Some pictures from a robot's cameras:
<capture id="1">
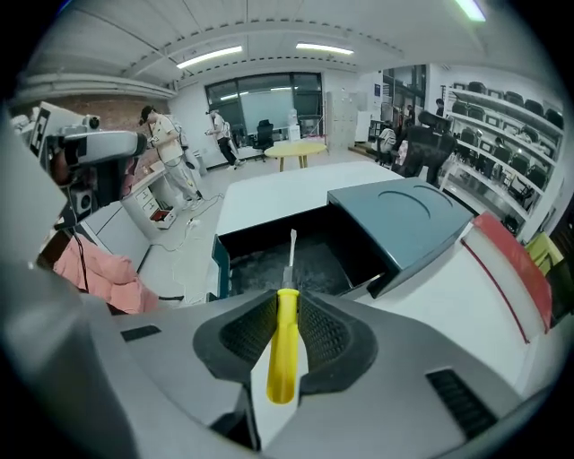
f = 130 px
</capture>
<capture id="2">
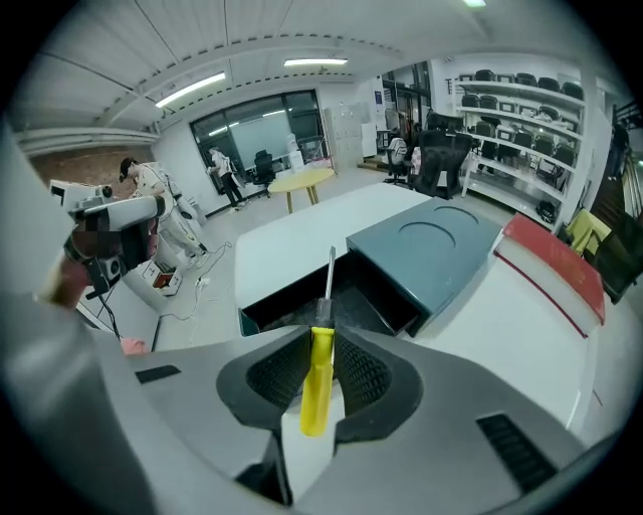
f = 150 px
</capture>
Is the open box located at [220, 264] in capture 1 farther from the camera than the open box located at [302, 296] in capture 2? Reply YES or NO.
NO

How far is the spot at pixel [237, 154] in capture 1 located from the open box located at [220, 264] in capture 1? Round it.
about 4.2 metres

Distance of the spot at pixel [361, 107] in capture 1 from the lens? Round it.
about 3.1 metres

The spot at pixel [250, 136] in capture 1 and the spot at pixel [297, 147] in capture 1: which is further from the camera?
the spot at pixel [250, 136] in capture 1

